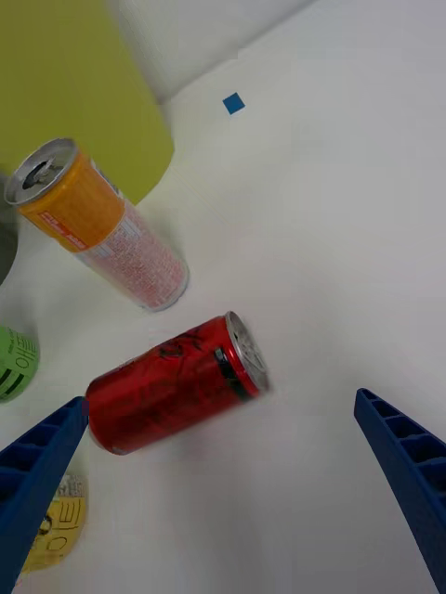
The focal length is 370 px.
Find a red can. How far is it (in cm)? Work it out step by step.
Position in the image: (216, 366)
Endpoints: (154, 348), (191, 424)
Size in pixels = sqrt((191 - 154)**2 + (424 - 348)**2) = 85 px
Actual size ~ 4.8 cm
Distance from the camera = focal length * actual size / size in pixels = 370 * 4.8 / 85 = 20.9 cm
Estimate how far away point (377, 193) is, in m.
0.27
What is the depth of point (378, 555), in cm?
16.7
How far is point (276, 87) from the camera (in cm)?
38.5
